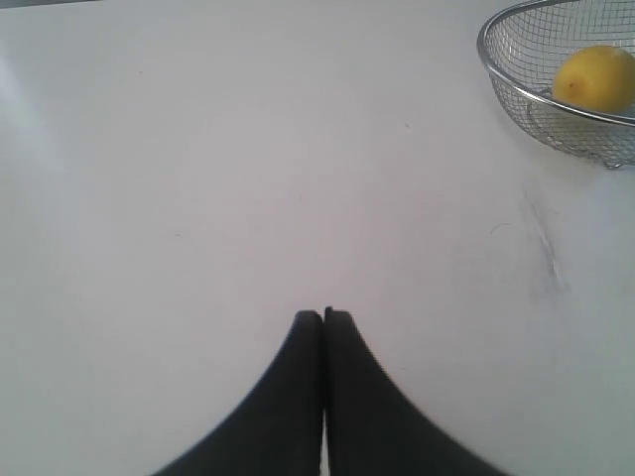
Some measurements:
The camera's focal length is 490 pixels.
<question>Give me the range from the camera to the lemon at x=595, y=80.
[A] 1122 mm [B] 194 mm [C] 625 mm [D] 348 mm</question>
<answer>D</answer>
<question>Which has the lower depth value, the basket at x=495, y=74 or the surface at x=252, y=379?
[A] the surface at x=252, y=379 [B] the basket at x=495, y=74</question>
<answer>A</answer>
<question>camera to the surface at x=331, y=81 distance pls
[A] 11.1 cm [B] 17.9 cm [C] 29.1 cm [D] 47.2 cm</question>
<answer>D</answer>
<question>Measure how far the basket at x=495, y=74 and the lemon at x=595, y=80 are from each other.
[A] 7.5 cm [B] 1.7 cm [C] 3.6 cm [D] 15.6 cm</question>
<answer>A</answer>
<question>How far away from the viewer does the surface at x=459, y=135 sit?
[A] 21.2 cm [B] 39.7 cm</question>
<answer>B</answer>
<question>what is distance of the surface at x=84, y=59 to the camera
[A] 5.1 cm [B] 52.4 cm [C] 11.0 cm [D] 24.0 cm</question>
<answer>B</answer>
